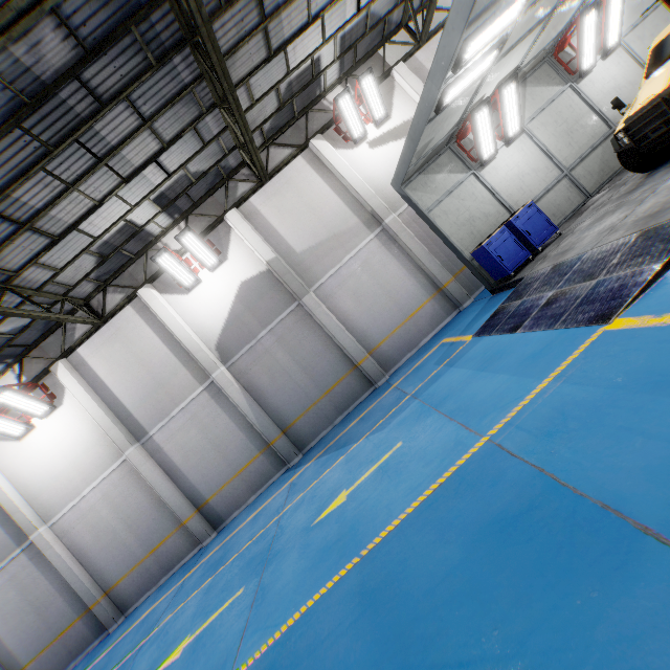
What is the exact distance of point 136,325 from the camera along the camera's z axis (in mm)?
11727

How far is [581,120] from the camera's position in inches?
394

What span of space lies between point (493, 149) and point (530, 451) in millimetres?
9570

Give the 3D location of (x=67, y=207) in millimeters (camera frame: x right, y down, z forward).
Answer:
(-6793, -3230, 8508)

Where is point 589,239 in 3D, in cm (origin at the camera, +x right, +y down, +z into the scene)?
(501, -188, 659)

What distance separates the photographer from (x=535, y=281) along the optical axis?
23.6 ft

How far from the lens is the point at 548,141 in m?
9.96

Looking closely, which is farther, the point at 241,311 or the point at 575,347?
the point at 241,311

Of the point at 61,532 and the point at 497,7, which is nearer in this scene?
the point at 497,7

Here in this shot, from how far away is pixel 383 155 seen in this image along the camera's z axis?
1205 cm

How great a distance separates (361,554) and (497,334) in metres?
4.79

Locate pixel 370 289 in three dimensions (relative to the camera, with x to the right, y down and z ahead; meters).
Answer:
(1.24, -1.61, 11.83)

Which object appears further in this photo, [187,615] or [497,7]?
[187,615]

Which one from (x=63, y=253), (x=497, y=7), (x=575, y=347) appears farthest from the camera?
(x=63, y=253)

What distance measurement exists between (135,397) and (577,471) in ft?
41.5

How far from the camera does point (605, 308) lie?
14.0ft

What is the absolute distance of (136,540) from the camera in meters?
11.4

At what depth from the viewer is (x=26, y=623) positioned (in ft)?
36.9

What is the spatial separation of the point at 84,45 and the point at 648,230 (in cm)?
992

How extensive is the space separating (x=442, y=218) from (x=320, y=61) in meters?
6.60

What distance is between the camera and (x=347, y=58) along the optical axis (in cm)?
1164

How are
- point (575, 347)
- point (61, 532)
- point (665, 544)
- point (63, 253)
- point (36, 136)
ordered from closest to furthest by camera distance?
1. point (665, 544)
2. point (575, 347)
3. point (36, 136)
4. point (63, 253)
5. point (61, 532)

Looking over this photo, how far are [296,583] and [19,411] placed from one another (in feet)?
41.4
